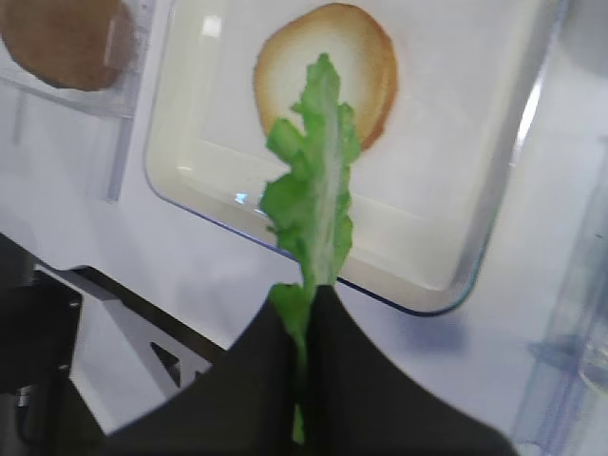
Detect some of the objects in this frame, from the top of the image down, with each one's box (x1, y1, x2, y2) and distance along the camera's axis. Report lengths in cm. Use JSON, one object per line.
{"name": "white tray", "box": [146, 0, 562, 314], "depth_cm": 26.7}
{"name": "brown round patty", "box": [0, 0, 133, 91], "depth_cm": 35.3}
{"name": "clear plastic container", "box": [0, 0, 156, 118], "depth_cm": 39.9}
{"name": "bread slice", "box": [254, 4, 398, 149], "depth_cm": 26.7}
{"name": "clear plastic container", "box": [511, 154, 608, 456], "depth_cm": 23.5}

